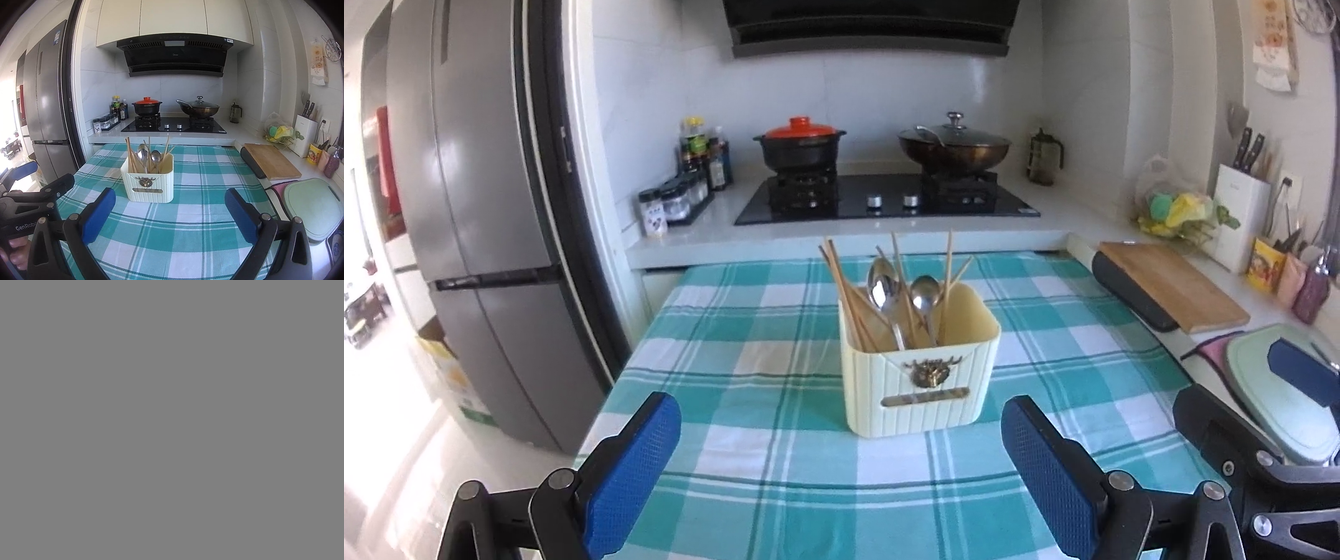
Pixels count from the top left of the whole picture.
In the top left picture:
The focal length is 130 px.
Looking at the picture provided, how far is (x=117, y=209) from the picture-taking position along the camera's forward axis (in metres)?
0.365

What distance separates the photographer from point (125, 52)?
916 mm

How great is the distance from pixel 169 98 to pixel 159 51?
48.2 cm

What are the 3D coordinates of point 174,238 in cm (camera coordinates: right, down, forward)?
(0.9, 26.0, 28.2)

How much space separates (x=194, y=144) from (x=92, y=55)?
104.1 centimetres

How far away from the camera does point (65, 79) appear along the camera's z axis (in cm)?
60.0

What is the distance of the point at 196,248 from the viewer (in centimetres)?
25.1

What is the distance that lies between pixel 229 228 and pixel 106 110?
4.082 feet

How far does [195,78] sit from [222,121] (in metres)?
0.488

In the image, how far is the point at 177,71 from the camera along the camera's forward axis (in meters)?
1.096

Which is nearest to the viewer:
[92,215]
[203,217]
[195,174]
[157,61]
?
[92,215]

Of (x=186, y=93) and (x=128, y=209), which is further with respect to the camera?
(x=186, y=93)

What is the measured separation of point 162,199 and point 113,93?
1200 mm

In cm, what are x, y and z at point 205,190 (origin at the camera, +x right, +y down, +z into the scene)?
(12.5, 18.6, 45.5)

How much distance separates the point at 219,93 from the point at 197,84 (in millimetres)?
244

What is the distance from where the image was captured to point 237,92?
1.154 meters

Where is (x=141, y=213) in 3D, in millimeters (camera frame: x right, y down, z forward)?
(-95, 227, 362)

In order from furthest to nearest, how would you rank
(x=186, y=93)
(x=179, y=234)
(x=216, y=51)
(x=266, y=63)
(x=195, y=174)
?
1. (x=186, y=93)
2. (x=216, y=51)
3. (x=266, y=63)
4. (x=195, y=174)
5. (x=179, y=234)

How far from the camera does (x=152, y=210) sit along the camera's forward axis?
37.4 cm

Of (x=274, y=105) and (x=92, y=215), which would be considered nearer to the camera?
(x=92, y=215)

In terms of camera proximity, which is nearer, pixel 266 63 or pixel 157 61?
pixel 266 63

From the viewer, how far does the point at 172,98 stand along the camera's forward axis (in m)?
1.277

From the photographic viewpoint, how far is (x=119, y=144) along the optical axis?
827mm
